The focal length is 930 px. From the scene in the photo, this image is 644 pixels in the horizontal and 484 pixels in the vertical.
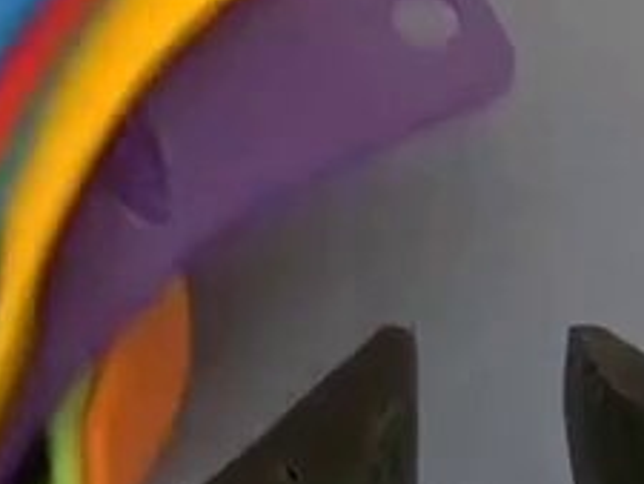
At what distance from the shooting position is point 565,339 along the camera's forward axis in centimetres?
15.7

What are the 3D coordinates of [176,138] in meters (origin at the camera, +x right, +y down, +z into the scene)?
(-0.017, -0.012, 0.109)

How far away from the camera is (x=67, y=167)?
0.311 feet

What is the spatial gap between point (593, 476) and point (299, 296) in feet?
0.267

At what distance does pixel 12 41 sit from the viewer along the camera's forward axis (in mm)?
92

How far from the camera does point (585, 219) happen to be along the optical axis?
16.0 cm

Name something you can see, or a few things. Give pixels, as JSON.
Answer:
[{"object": "purple handle", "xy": [319, 67]}]

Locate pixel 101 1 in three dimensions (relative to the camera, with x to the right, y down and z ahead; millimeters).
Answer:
(-23, -25, 97)

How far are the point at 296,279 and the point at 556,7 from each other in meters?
0.070

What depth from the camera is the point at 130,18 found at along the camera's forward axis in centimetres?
9.9

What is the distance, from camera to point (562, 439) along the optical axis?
0.153 meters

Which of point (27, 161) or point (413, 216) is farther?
point (413, 216)

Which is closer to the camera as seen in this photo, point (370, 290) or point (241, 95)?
point (241, 95)

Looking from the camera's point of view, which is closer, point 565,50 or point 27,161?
point 27,161

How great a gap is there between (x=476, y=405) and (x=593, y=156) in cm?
4.9

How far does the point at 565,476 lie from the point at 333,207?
0.200ft

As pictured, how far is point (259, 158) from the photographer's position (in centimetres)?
11.5

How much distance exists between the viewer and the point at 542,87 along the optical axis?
16.6 cm
